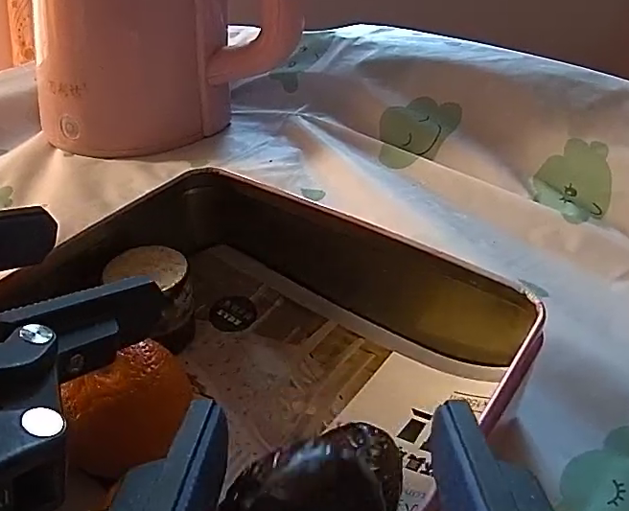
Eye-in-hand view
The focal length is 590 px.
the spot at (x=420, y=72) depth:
35 centimeters
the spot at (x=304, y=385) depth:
20 centimeters
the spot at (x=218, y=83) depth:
36 centimeters
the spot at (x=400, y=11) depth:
131 centimeters
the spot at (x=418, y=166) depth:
31 centimeters
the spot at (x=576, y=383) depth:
20 centimeters
